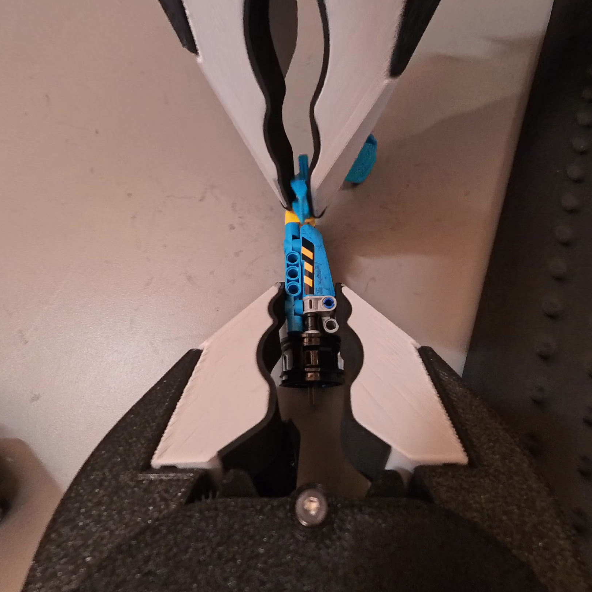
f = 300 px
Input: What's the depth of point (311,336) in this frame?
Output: Around 0.127 meters
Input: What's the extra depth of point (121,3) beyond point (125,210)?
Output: Around 0.060 meters
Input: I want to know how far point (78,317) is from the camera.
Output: Around 0.159 meters
